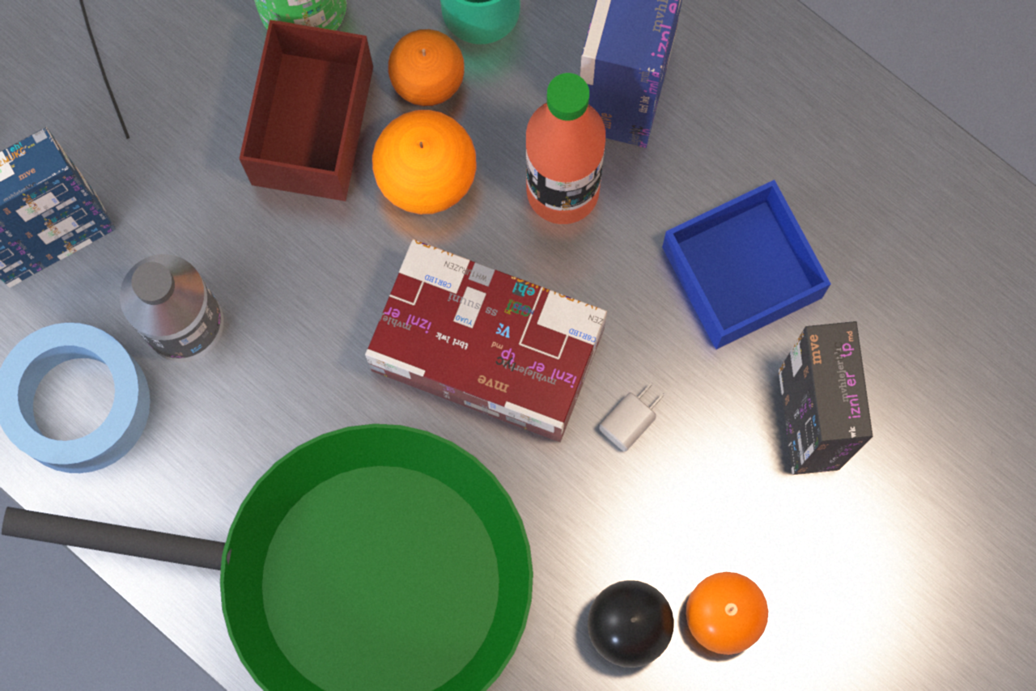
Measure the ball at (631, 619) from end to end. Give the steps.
True span ≈ 6.5 cm
Opposite edges: (631, 579), (631, 667)
Span in pixels = 667 - 579 = 88 px
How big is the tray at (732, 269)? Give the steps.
True span ≈ 10.4 cm
Opposite edges: (686, 293), (803, 234)
Span in pixels = √((803 - 686)² + (293 - 234)²) = 131 px
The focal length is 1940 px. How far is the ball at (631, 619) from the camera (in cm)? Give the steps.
Distance from the camera = focal length · true span / span in pixels = 1940 · 6.5 / 88 = 143.3 cm
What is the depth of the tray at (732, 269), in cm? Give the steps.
Distance from the camera = focal length · true span / span in pixels = 1940 · 10.4 / 131 = 154.0 cm
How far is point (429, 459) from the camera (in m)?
1.530
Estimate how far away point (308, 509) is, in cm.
153.9
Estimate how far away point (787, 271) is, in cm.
157.9
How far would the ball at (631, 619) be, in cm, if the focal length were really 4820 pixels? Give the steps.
Distance from the camera = focal length · true span / span in pixels = 4820 · 6.5 / 88 = 356.0 cm
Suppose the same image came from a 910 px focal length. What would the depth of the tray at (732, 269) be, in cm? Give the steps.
Distance from the camera = focal length · true span / span in pixels = 910 · 10.4 / 131 = 72.2 cm
